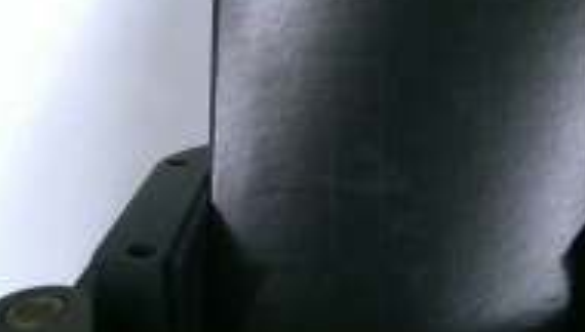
More than 56 mm between the camera and the black box at 398,139? Return a boolean.

true

How far away from the viewer does the spot at pixel 56,44 sit? Tell me briefly.

Looks like 159 mm.

The spot at pixel 106,63 — depth? Answer in a sentence.

The depth is 157 mm.

Give me the range from the camera to the spot at pixel 466,192. Tell me briefly.

About 88 mm.

Where along the depth axis is the spot at pixel 367,96, counting from the camera? Tell me briefly.

91 mm, roughly.

Next, the distance between the black box at 398,139 and the spot at pixel 56,44. Tell me briefly.

approx 101 mm

Say the depth of the spot at pixel 420,198. Tell me briefly.

Around 88 mm.

